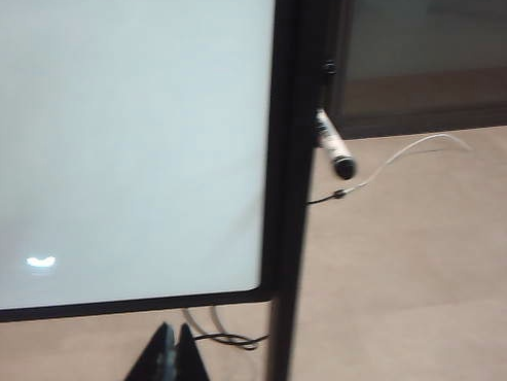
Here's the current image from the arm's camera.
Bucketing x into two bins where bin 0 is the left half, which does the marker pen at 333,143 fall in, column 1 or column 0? Column 1
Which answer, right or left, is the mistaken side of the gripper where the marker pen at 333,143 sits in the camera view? Left
